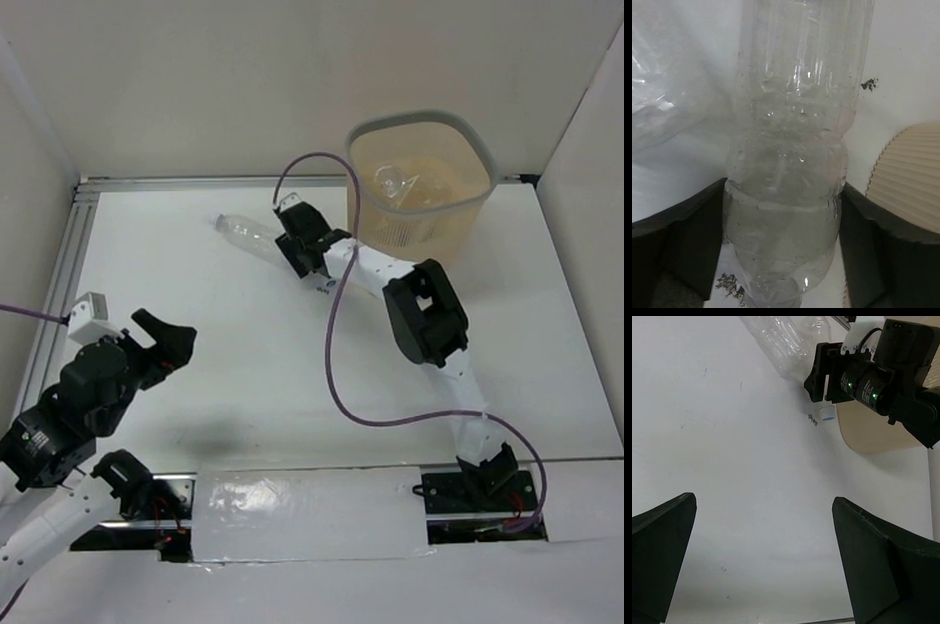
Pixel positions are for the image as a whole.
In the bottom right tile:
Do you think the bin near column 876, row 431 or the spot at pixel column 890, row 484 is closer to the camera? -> The bin near column 876, row 431, it seems.
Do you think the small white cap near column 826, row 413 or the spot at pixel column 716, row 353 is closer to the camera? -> The spot at pixel column 716, row 353, it seems.
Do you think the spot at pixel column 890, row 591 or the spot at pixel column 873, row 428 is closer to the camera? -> The spot at pixel column 890, row 591, it seems.
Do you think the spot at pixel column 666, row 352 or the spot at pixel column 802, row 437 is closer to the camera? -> The spot at pixel column 666, row 352, it seems.
